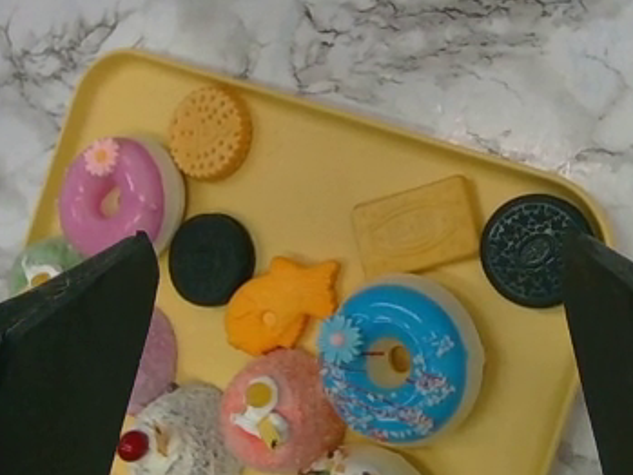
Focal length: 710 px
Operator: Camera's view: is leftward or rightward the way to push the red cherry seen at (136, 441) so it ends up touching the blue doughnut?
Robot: Rightward
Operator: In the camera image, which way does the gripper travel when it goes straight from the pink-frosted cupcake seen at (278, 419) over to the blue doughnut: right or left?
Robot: Right
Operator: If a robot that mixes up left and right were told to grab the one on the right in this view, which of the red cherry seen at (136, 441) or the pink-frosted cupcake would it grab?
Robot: The red cherry
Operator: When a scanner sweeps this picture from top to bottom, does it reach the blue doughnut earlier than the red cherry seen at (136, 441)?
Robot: Yes
